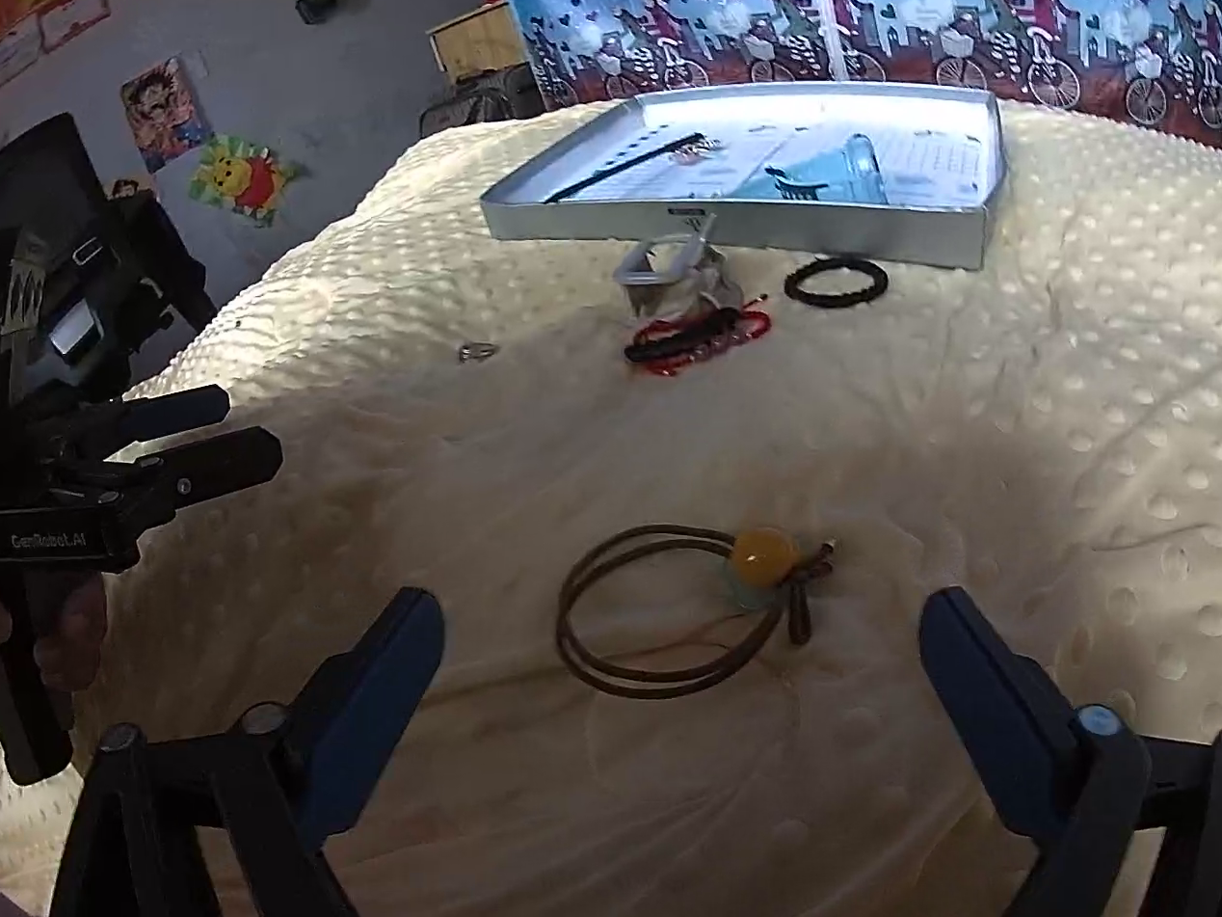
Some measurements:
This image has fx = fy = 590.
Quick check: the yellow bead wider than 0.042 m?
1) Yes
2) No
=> 2
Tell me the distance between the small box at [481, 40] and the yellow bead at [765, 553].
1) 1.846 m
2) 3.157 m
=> 1
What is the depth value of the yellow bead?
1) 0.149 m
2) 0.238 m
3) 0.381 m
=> 1
